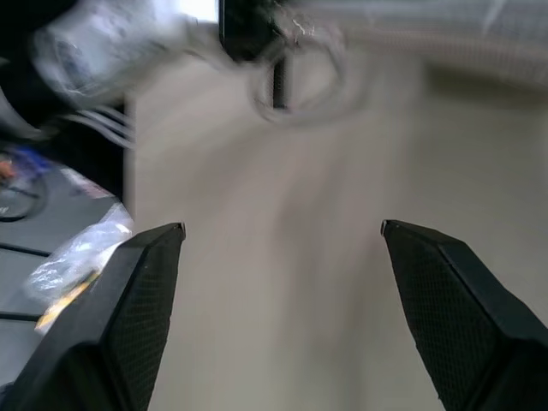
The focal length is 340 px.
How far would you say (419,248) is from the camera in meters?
0.081

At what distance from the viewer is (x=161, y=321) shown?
76mm

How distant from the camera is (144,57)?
0.239 metres

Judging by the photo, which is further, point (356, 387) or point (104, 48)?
point (104, 48)

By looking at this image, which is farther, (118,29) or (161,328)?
(118,29)

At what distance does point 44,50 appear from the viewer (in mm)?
238

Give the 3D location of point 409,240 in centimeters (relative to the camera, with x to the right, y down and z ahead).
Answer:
(3.6, 0.9, 8.7)

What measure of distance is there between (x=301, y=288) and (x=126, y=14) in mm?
202

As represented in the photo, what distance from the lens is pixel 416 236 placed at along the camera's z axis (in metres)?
0.084

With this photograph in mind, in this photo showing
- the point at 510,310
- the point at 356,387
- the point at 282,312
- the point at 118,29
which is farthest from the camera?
the point at 118,29

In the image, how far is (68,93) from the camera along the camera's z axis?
25.2cm

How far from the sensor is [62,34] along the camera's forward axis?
23.3 cm

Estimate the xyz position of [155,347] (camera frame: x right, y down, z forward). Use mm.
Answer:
(-24, 31, 72)

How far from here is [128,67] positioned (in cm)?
24.4

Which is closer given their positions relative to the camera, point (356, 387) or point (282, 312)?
point (356, 387)

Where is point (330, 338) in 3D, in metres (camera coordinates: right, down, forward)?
(0.024, 0.053, 0.134)

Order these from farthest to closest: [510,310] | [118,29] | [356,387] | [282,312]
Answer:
1. [118,29]
2. [282,312]
3. [356,387]
4. [510,310]

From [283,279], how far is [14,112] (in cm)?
24.5

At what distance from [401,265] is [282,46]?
142 mm

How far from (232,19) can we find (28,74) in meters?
0.173

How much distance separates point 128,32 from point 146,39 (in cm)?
1.3

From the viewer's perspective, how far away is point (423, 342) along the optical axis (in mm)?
77
